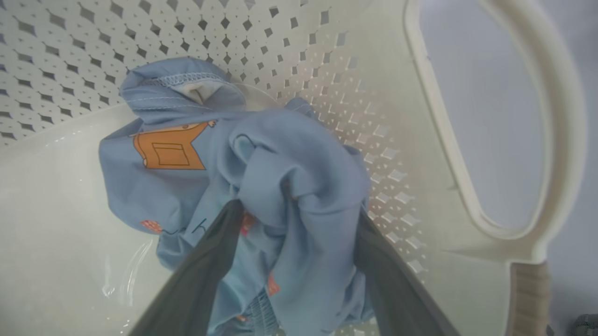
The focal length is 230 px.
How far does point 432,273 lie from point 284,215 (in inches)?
3.16

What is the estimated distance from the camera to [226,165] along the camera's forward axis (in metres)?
0.101

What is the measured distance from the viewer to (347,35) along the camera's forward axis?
108 mm

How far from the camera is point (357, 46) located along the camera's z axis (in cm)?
10.8

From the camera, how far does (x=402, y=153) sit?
0.112 m

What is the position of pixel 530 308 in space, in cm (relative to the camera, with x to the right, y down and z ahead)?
(8.1, 4.5, 7.6)

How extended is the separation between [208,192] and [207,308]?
60 millimetres

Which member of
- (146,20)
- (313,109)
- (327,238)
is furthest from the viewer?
(313,109)

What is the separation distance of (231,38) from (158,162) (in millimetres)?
90

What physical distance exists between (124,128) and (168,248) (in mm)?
90

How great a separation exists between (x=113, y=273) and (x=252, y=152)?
0.163m

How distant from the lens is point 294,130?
3.48 inches

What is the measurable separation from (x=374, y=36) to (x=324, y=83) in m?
0.044

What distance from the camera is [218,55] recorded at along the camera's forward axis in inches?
6.06

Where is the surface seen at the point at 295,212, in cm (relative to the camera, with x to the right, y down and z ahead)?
(-0.1, 1.3, 9.0)

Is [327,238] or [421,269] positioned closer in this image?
[327,238]

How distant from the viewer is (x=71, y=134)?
16.0 cm

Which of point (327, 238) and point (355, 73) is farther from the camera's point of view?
point (355, 73)

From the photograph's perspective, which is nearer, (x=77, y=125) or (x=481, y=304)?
(x=481, y=304)

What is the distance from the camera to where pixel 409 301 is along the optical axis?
0.198 feet

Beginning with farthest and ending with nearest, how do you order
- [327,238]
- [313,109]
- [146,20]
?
1. [313,109]
2. [146,20]
3. [327,238]

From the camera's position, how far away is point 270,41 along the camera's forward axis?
0.137 metres

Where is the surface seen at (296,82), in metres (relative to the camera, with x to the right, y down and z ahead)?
(-0.001, -0.066, 0.156)
